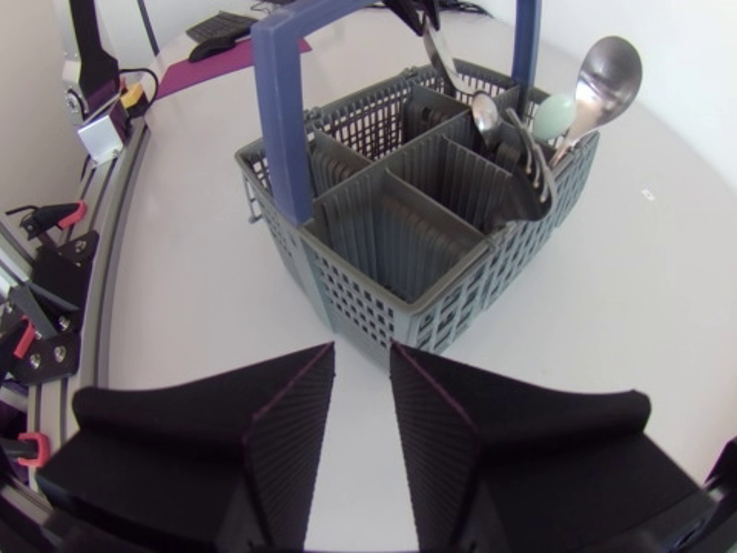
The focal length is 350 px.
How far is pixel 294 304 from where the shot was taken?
272 mm

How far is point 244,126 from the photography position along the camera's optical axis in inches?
17.13

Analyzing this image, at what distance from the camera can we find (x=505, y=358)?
235mm

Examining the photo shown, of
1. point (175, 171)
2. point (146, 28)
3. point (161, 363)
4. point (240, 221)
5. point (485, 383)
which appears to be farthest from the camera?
point (146, 28)

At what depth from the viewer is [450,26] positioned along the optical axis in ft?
2.236

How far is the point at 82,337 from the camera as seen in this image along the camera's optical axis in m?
0.216

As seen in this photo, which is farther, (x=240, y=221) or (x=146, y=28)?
(x=146, y=28)

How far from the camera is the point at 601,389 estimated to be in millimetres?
212

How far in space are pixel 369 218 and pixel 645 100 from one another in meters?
0.675

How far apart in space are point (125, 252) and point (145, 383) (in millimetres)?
164

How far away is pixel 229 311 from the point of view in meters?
0.272

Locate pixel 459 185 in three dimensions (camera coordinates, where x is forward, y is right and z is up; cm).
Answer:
(22.0, 6.1, 6.0)

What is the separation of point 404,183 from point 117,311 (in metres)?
0.292

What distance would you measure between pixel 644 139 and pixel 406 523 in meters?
0.599

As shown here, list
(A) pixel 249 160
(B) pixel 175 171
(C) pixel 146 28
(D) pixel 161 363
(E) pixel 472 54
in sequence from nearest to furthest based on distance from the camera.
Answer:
(A) pixel 249 160 → (D) pixel 161 363 → (B) pixel 175 171 → (E) pixel 472 54 → (C) pixel 146 28

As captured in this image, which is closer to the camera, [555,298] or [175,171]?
[555,298]

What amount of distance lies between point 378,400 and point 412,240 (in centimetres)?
10.9

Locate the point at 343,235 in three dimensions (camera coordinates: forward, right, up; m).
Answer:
(0.203, -0.015, 0.024)

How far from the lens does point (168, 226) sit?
33.4cm

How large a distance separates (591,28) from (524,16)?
1.916ft

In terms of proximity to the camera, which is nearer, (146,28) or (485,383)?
(485,383)

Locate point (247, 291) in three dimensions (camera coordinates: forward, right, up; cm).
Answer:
(28.2, -10.1, -1.3)

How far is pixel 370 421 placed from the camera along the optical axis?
0.218 m
